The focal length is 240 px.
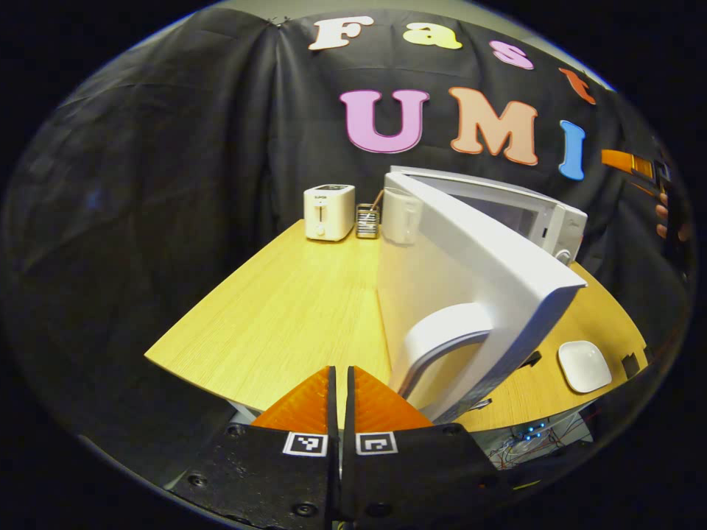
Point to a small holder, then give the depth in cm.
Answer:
[367, 221], 64.7 cm

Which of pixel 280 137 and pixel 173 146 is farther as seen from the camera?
pixel 280 137

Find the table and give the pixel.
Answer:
[283, 324]

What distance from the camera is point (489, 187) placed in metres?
0.312

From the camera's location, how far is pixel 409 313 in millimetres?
213

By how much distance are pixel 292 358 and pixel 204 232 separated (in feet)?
1.785

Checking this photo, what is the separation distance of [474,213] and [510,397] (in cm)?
26.5

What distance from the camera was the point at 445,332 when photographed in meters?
0.099

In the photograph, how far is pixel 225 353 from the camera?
263mm

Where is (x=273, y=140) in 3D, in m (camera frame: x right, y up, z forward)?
(-0.290, 0.528, 0.728)

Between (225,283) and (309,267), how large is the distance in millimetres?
183

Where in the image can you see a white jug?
(398,217)

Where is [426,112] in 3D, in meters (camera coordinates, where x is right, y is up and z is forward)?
(0.254, 0.582, 0.606)

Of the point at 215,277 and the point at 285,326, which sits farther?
the point at 215,277

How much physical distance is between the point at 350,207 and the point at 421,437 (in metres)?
0.641

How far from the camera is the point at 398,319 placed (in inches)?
9.89

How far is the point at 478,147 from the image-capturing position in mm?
626

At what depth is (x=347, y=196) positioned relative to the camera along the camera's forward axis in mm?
610

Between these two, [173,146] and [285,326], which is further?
[173,146]

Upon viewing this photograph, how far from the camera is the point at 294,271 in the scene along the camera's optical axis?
0.479 m
